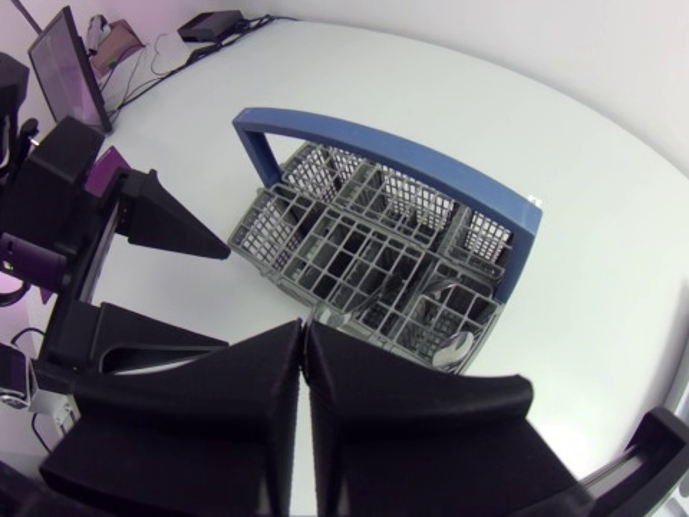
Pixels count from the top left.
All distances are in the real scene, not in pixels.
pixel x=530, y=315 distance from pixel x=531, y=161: 21.4 cm.
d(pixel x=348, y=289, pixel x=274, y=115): 13.0 cm.
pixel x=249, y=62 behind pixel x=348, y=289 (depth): 40.1 cm.
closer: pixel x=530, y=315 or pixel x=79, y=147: Pixel x=79, y=147.
